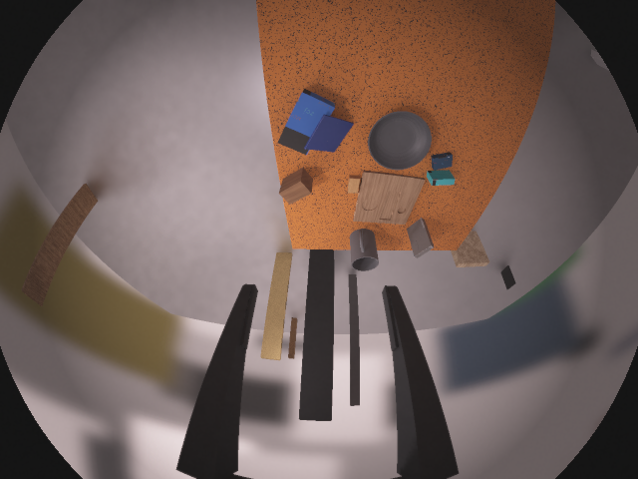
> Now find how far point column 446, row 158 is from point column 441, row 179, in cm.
5.3 centimetres.
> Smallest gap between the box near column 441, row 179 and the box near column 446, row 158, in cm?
1.0 centimetres.
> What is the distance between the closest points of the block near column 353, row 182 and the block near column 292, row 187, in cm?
8.7 centimetres.
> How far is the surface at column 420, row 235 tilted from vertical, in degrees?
0 degrees.
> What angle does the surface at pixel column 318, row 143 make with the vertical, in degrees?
55 degrees.
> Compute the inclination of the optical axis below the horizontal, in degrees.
38 degrees.
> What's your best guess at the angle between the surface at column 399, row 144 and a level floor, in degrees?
0 degrees.
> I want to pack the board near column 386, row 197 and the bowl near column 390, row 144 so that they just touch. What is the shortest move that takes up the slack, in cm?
3.6 centimetres.
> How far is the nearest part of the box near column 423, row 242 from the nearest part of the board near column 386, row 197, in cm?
2.6 centimetres.
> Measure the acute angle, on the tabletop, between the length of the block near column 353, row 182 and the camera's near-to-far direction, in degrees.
1 degree.
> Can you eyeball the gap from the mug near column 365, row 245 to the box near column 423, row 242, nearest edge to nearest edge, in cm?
10.6 centimetres.
